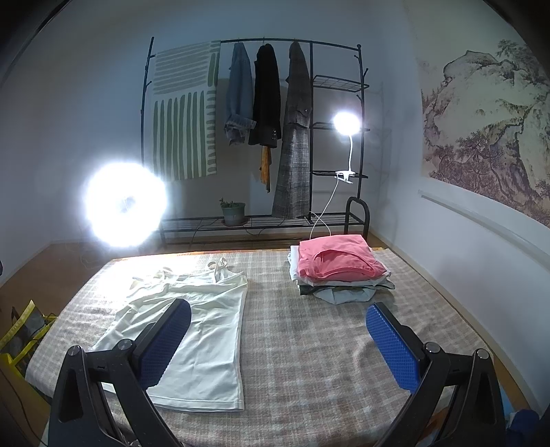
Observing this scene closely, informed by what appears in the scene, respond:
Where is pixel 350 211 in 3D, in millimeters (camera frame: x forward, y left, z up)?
(1621, -585, 224)

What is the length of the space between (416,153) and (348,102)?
717 mm

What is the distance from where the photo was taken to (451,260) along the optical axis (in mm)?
874

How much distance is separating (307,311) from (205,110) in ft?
3.867

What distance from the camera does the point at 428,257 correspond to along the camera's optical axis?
1.095 meters

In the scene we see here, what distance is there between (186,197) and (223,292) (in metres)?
1.315

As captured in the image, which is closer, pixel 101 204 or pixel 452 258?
pixel 101 204

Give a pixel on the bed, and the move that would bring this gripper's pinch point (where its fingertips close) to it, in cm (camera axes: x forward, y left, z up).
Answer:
[310, 330], offset (29.0, -6.9, -15.9)

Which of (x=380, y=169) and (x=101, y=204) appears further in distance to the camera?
(x=380, y=169)

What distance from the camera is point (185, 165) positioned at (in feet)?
3.746

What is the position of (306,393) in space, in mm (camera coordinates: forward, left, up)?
(279, -48, -255)

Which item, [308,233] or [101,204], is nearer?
[101,204]

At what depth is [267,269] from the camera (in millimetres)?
651

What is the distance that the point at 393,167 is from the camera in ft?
4.673

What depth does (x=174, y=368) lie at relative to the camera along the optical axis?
30.8cm

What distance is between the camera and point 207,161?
1.155 metres

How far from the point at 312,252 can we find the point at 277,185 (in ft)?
1.926

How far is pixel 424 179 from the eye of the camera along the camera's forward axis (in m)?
1.059
